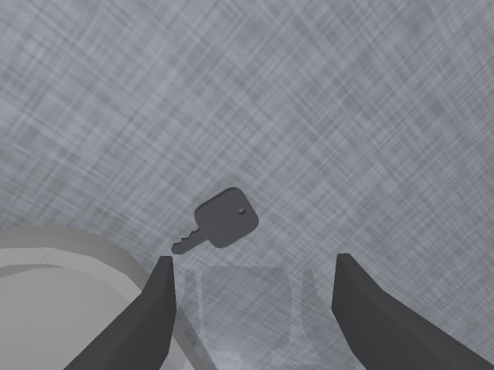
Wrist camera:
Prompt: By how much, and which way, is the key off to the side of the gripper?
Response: left: 0.4 inches

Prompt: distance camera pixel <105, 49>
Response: 4.6 inches

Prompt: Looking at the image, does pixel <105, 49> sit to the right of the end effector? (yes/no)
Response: no

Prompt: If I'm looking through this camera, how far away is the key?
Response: 6.0 inches

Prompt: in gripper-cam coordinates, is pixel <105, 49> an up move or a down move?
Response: up

